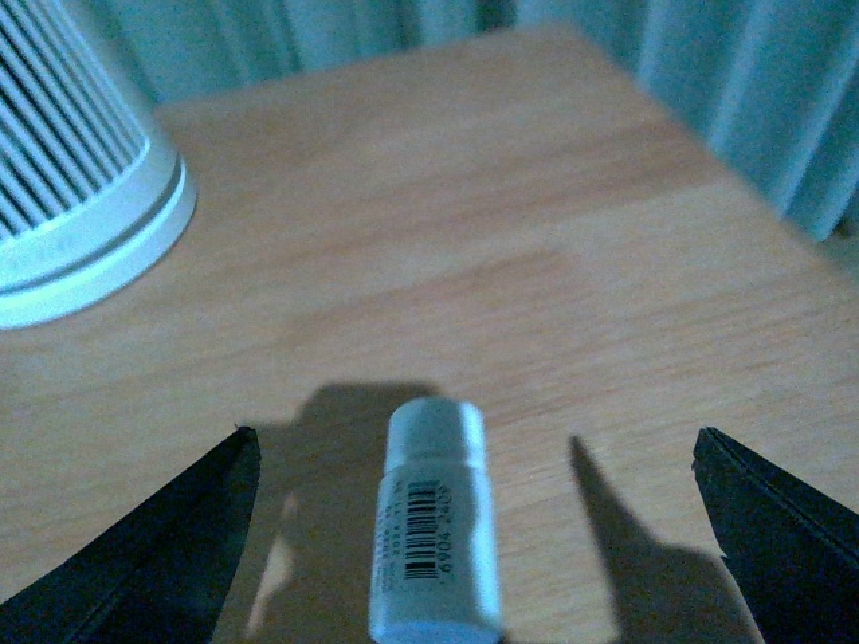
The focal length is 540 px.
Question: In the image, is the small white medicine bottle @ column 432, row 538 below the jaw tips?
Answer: yes

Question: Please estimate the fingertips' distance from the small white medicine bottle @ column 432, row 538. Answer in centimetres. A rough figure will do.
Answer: 2 centimetres

